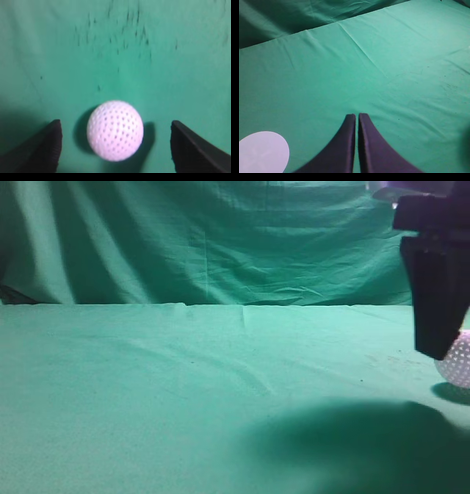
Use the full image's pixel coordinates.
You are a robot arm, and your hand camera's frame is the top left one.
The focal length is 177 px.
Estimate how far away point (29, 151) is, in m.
0.076
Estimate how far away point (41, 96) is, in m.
0.150
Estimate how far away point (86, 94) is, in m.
0.147
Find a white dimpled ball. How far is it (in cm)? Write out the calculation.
Pixel: (115, 130)
Edge pixels: (115, 100), (115, 161)
Size in pixels = 161 − 100 = 61 px
Physical size ≈ 4.2 cm
Distance = focal length × physical size / size in pixels = 177 × 4.2 / 61 = 12.2 cm
